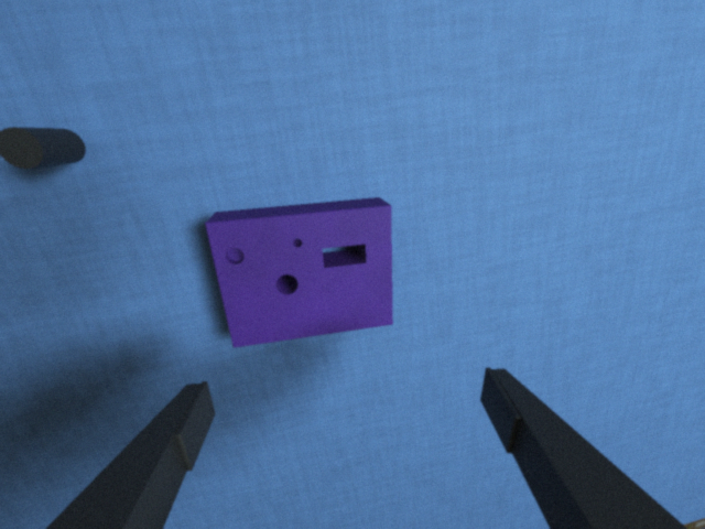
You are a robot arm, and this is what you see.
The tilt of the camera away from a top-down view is 23°.
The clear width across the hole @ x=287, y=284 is 1 cm.
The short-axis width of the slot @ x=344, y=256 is 1 cm.
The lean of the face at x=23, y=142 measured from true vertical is 90°.
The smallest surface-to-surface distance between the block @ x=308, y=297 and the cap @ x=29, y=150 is 6 cm.
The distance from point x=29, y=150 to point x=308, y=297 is 13 cm.
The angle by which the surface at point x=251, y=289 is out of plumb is 90°.
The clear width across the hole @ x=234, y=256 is 1 cm.
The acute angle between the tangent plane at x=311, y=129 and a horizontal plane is 0°.
